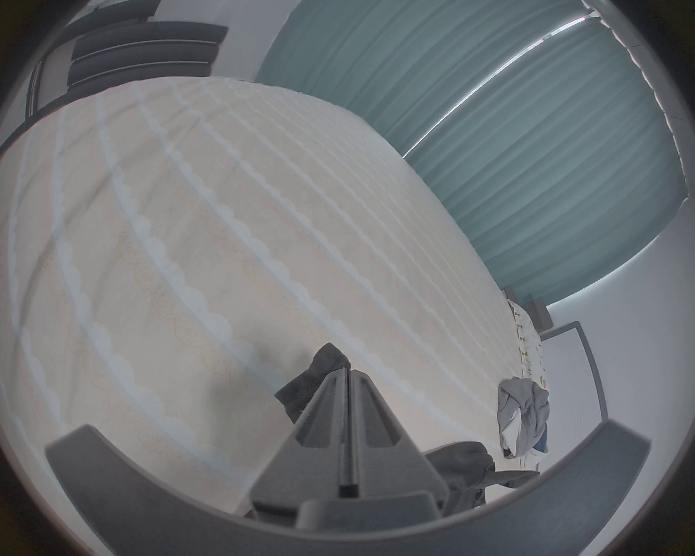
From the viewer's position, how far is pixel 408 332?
25.2 centimetres

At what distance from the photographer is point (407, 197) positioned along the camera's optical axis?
541 mm

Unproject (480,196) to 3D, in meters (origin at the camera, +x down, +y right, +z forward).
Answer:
(-0.552, 0.903, 1.039)

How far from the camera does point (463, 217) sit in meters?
1.174

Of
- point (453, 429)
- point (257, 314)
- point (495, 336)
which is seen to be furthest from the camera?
point (495, 336)

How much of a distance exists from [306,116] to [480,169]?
1143mm

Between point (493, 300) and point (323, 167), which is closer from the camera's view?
point (323, 167)

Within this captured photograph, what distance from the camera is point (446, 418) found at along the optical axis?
0.220 metres

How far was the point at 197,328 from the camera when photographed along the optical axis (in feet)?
0.371

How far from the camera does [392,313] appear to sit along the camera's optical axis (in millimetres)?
248

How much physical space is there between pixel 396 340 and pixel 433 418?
127 millimetres

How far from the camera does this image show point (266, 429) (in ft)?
0.356

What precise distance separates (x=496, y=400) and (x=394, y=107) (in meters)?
1.580

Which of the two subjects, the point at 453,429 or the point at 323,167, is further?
the point at 323,167

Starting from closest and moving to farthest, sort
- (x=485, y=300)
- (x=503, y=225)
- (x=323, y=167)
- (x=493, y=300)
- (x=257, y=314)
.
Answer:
(x=257, y=314), (x=323, y=167), (x=485, y=300), (x=493, y=300), (x=503, y=225)

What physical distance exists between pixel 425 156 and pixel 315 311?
1.357 m

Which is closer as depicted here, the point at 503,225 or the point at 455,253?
the point at 455,253

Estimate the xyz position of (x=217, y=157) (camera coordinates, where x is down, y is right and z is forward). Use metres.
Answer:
(-0.153, -0.163, 0.183)

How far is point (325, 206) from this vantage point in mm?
265

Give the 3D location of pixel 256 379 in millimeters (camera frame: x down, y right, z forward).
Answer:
(77, -68, 123)

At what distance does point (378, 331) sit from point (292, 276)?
0.119 metres

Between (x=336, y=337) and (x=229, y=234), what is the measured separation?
144 mm

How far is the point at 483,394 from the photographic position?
1.047 feet
